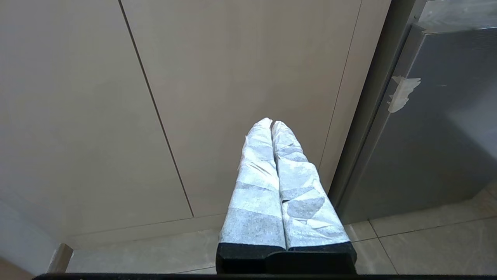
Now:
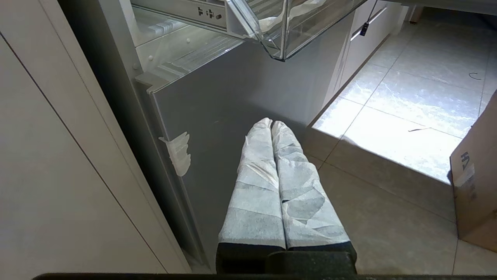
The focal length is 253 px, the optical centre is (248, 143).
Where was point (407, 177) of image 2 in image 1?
out of view
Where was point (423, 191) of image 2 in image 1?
out of view
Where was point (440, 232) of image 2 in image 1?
out of view
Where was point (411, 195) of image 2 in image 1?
out of view
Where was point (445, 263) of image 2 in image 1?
out of view
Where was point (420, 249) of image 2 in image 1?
out of view
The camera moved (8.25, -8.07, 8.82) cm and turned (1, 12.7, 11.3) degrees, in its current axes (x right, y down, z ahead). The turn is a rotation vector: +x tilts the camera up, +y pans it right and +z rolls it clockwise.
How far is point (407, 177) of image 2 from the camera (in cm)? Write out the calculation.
Match in image 1: out of view, so can't triangulate
Estimated depth ≈ 120.1 cm
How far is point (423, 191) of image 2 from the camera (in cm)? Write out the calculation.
Match in image 1: out of view, so can't triangulate
Estimated depth ≈ 114.4 cm
